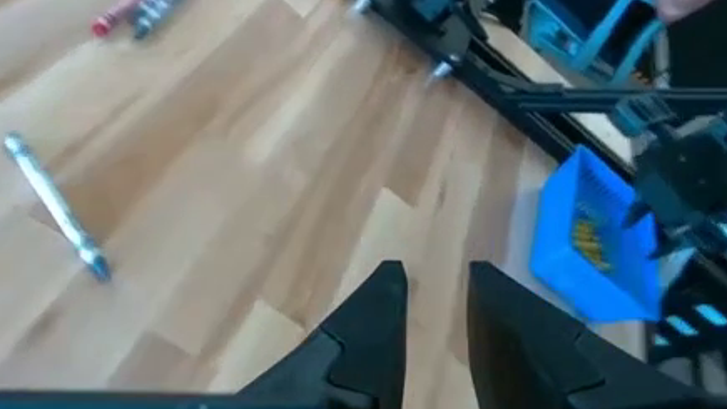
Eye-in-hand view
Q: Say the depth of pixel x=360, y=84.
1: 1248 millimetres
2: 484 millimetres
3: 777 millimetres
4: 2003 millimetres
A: 2
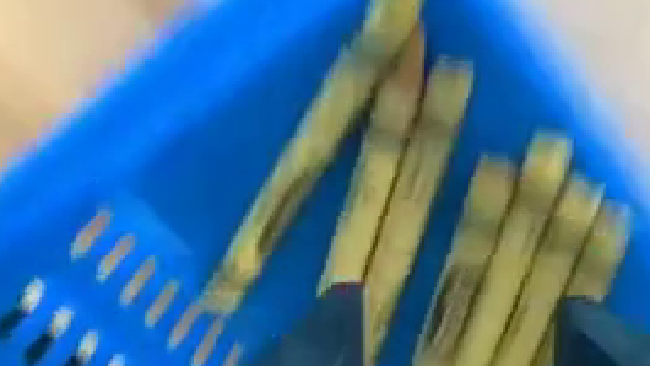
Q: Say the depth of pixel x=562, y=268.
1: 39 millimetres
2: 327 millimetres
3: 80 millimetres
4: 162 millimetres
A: 4
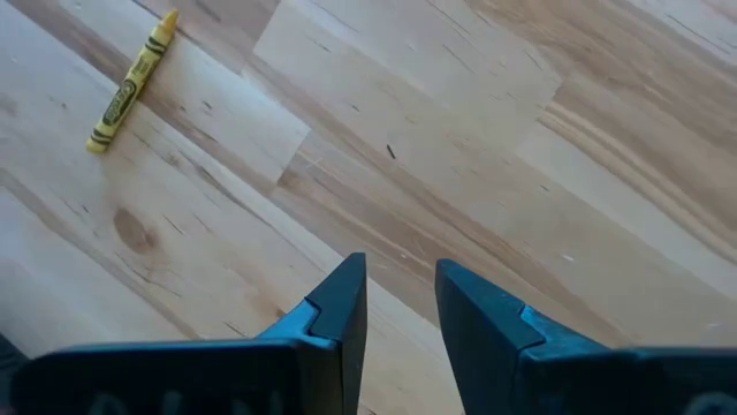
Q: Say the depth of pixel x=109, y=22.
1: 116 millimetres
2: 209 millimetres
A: 2
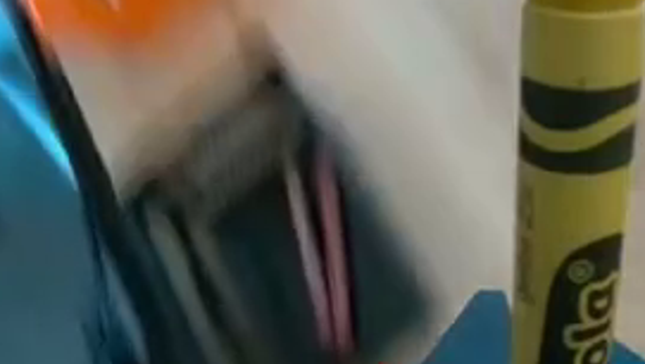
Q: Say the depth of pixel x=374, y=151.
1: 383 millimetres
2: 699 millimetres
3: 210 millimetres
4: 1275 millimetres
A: 1
